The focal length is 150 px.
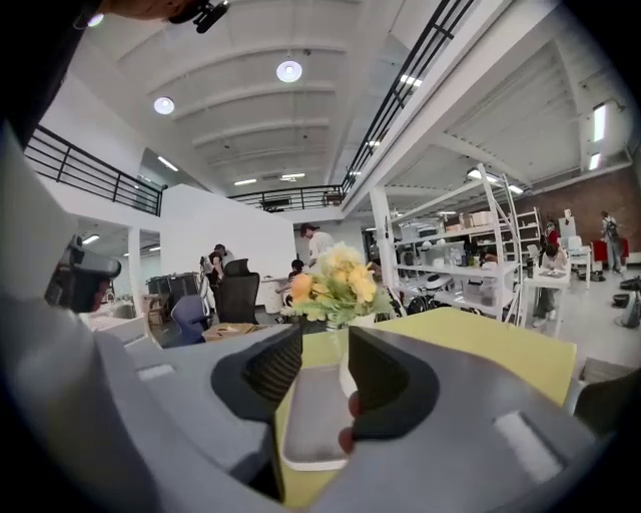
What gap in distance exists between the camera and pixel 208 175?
5437mm

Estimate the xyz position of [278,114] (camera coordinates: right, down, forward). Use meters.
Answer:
(-1.550, -4.825, 4.082)

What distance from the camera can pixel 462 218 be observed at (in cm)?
132.9

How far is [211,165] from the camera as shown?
5.43 meters

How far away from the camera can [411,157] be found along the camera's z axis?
186.8 centimetres

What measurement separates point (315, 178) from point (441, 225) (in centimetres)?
764.8

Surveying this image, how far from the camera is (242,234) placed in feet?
10.68

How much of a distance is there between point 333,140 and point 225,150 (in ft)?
14.37

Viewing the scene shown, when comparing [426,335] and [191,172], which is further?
[191,172]

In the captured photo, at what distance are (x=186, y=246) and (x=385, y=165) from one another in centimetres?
466.6

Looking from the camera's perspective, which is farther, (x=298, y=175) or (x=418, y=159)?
(x=298, y=175)

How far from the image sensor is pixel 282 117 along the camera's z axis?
4.24 metres

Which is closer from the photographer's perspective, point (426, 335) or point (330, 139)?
point (426, 335)

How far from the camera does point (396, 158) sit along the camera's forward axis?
1977 millimetres

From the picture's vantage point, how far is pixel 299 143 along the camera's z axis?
5582 millimetres

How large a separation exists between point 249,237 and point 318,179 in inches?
247.46

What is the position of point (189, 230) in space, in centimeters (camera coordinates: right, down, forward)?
(-329.9, -55.3, 301.9)

